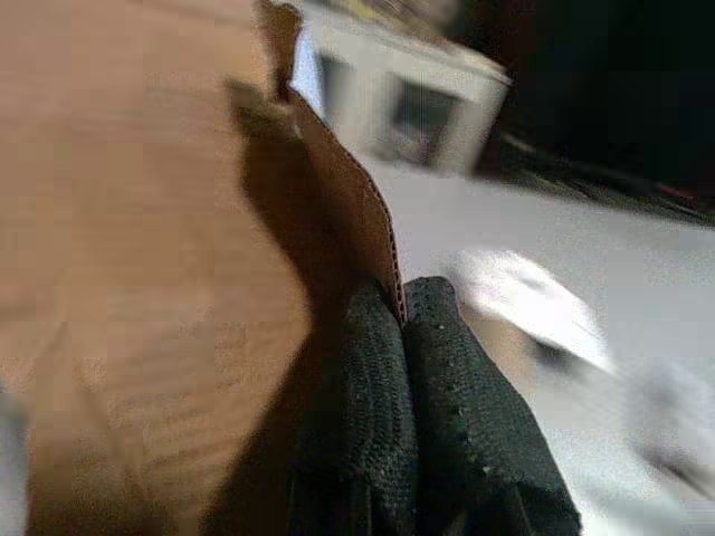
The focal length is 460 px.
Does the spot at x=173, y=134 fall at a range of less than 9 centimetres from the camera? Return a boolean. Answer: false
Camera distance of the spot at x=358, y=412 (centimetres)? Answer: 6.0 centimetres
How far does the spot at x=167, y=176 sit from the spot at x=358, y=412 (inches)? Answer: 4.3 inches
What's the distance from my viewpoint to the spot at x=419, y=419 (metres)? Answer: 0.062 metres
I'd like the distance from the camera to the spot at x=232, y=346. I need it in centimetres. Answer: 10.4 centimetres
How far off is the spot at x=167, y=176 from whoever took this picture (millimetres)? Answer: 138 millimetres
